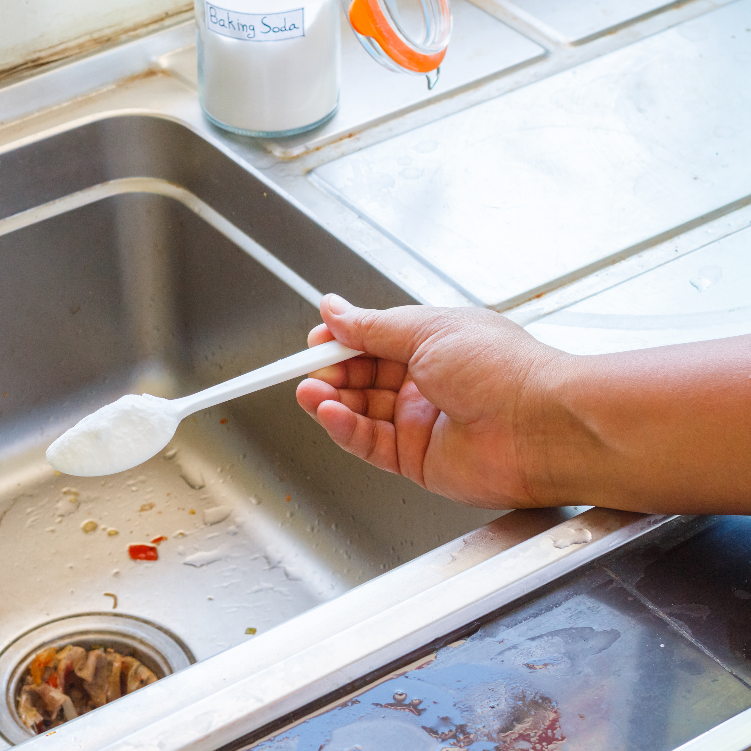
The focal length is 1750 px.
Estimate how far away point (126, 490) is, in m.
0.99
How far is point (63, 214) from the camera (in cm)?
98.7
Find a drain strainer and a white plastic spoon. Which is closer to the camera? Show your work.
Drain strainer: at (81, 636), depth ≈ 91.4 cm
White plastic spoon: at (163, 416), depth ≈ 77.0 cm
Compare the depths: 77.0 < 91.4
Answer: white plastic spoon
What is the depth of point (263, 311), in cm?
94.4
